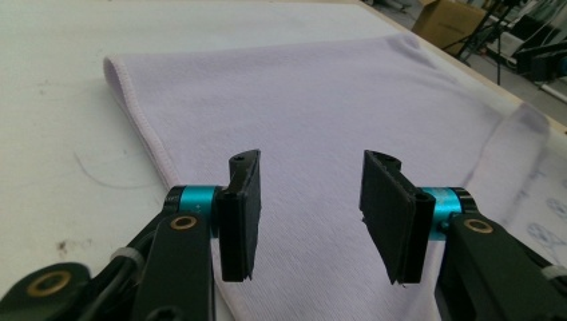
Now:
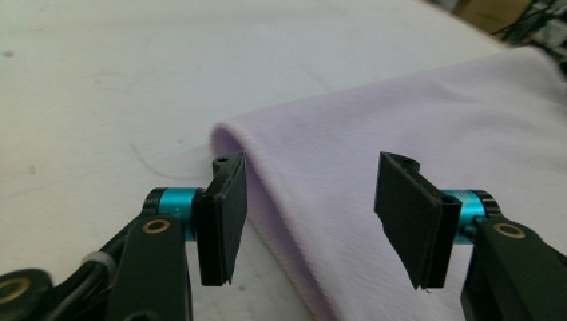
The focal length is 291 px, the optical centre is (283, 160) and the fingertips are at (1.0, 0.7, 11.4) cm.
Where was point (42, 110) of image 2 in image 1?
out of view
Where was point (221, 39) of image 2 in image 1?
[175, 50]
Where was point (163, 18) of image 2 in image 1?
[117, 27]
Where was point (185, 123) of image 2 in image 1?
[131, 134]
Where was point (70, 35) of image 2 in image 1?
[14, 43]
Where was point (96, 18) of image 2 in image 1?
[46, 25]
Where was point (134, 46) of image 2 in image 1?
[84, 55]
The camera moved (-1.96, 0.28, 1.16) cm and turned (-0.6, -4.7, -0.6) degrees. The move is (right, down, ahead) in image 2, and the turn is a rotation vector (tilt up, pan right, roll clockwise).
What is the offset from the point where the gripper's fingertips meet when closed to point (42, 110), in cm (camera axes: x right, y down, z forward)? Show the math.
In image 1: out of view, so can't triangulate
Estimated depth ≈ 15.5 cm
Right of the camera ≈ -13.0 cm
Down from the camera ≈ -2.7 cm
From the fingertips = (right, down, depth) - fingertips = (-13.0, -2.7, 15.5) - (1.0, 0.7, 11.4) = (-14.0, -3.4, 4.1) cm
Between the fingers? no
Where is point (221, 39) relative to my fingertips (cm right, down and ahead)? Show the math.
In image 1: (175, 50)
Lens distortion: small
Without the rotation = (175, 50) rotated by (0.6, 4.7, 0.6) degrees = (202, 48)
Parallax in x = 202 - 221 = -19 px
Pixels from centre = 202 - 283 = -81 px
Depth = (focal length × move right - pixels from centre × move ahead) / parallax = (291 × (-1.96) - (-81) × 1.16) / (-19) = (-570.36 - (-93.96)) / (-19) = -476.4 / (-19) = 25.1 cm
Right of the camera = (x - centre x) × depth / focal length = (221 - 283) × 25.1 / 291 = -5.3 cm
Down from the camera = (y - centre y) × depth / focal length = (39 - 160) × 25.1 / 291 = -10.4 cm
From the fingertips = (right, down, depth) - fingertips = (-5.3, -10.4, 25.1) - (1.0, 0.7, 11.4) = (-6.3, -11.1, 13.7) cm
Between the fingers? no
